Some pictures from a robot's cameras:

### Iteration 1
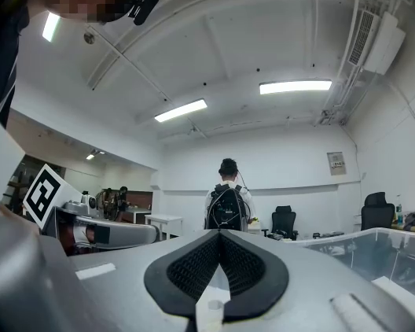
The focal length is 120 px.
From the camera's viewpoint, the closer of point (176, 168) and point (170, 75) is point (170, 75).
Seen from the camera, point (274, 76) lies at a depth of 1.78 m.
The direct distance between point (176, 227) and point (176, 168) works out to 1.81 m.

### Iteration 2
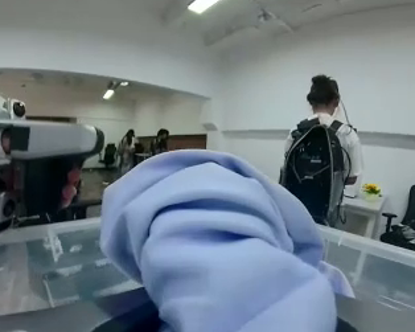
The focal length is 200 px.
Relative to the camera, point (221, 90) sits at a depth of 3.98 m.
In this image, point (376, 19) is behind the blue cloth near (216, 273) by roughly 1.62 m.
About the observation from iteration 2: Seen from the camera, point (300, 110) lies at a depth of 2.68 m.
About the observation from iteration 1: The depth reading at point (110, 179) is 5.70 m.
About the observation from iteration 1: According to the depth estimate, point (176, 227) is 3.28 m from the camera.
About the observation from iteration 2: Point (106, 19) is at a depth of 2.66 m.
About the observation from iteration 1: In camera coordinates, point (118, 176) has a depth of 5.37 m.
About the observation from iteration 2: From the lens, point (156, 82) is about 3.33 m away.
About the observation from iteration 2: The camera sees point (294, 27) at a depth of 2.59 m.
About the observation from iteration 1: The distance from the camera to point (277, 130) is 2.72 m.
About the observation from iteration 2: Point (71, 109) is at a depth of 6.03 m.
